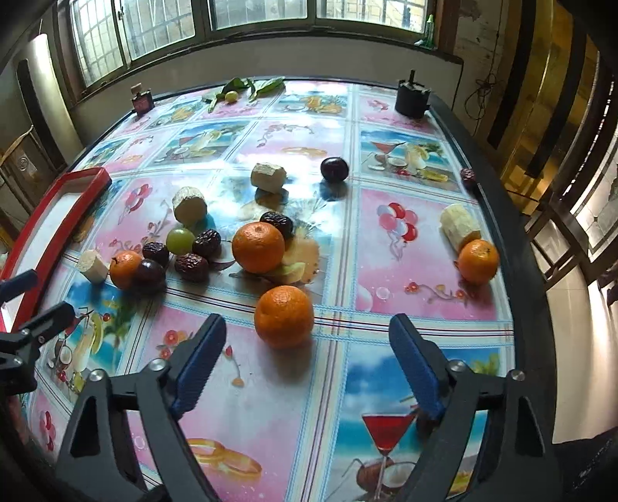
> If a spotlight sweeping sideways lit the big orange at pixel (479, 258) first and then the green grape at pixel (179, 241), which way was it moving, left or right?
Left
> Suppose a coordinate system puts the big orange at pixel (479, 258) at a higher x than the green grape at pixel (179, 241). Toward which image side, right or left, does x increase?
Right
